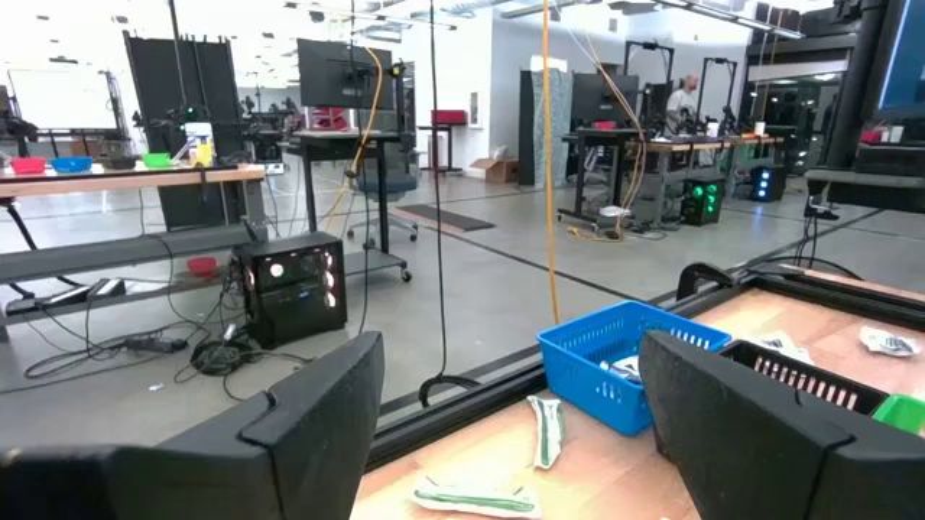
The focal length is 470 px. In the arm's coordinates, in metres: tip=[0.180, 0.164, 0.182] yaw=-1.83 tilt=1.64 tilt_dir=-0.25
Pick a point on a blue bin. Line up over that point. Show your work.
Blue bin: pixel (627, 360)
Where the gripper would land: below the image
Gap right in the image ~ 0.149 m
Gap up in the image ~ 0.318 m
Image right, in the arm's axes = (cos(yaw), sin(yaw)) = (cos(-1.83), sin(-1.83)) = (-0.256, -0.967)
Image up, in the arm's axes = (-sin(yaw), cos(yaw)) = (0.967, -0.256)
Move = gap right * image right + gap up * image up = 0.149 * (-0.256, -0.967) + 0.318 * (0.967, -0.256) = (0.269, -0.225) m
Target = tip + move = (0.180, 0.164) + (0.269, -0.225) = (0.449, -0.061) m
Distance to move = sqrt(0.269**2 + (-0.225)**2) = 0.351 m
Lined up already (within 0.02 m)? 0.351 >= 0.02, so no
